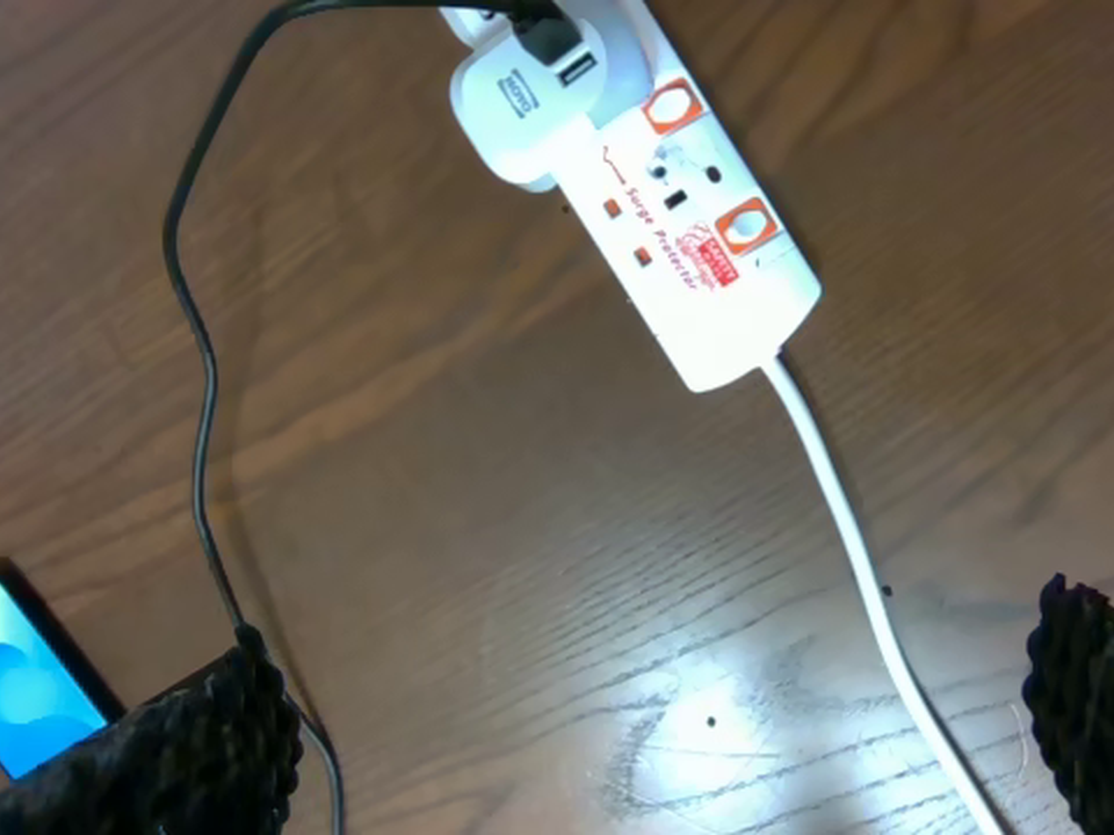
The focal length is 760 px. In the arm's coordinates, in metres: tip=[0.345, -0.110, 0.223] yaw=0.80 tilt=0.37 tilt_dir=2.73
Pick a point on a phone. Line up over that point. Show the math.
Phone: pixel (3, 673)
Going straight down, the gripper lands at: (708, 451)
Gap right in the image ≈ -0.358 m
Gap up in the image ≈ -0.125 m
Image right, in the arm's axes = (cos(yaw), sin(yaw)) = (cos(0.80), sin(0.80)) = (0.697, 0.717)
Image up, in the arm's axes = (-sin(yaw), cos(yaw)) = (-0.717, 0.697)
Move = gap right · image right + gap up · image up = -0.358 · (0.697, 0.717) + (-0.125) · (-0.717, 0.697) = (-0.160, -0.344) m
New position = tip + move = (0.345, -0.110) + (-0.160, -0.344) = (0.185, -0.454) m
Distance to move = √((-0.160)² + (-0.344)²) = 0.379 m
Lined up before moving (within 0.02 m)? 0.379 ≥ 0.02, so no
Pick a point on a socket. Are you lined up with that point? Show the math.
Socket: pixel (676, 198)
Going straight down, the gripper lands at: (708, 451)
Gap right in the image ≈ -0.013 m
Gap up in the image ≈ 0.102 m
Image right, in the arm's axes = (cos(yaw), sin(yaw)) = (cos(0.80), sin(0.80)) = (0.697, 0.717)
Image up, in the arm's axes = (-sin(yaw), cos(yaw)) = (-0.717, 0.697)
Move = gap right · image right + gap up · image up = -0.013 · (0.697, 0.717) + 0.102 · (-0.717, 0.697) = (-0.082, 0.062) m
New position = tip + move = (0.345, -0.110) + (-0.082, 0.062) = (0.263, -0.048) m
Distance to move = √((-0.082)² + 0.062²) = 0.103 m
Lined up (within 0.02 m)? 0.103 ≥ 0.02, so no
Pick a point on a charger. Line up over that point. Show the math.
Charger: pixel (511, 112)
Going straight down, the gripper lands at: (708, 451)
Gap right in the image ≈ -0.067 m
Gap up in the image ≈ 0.125 m
Image right, in the arm's axes = (cos(yaw), sin(yaw)) = (cos(0.80), sin(0.80)) = (0.697, 0.717)
Image up, in the arm's axes = (-sin(yaw), cos(yaw)) = (-0.717, 0.697)
Move = gap right · image right + gap up · image up = -0.067 · (0.697, 0.717) + 0.125 · (-0.717, 0.697) = (-0.136, 0.039) m
New position = tip + move = (0.345, -0.110) + (-0.136, 0.039) = (0.209, -0.071) m
Distance to move = √((-0.136)² + 0.039²) = 0.141 m
Lined up before moving (within 0.02 m)? 0.141 ≥ 0.02, so no
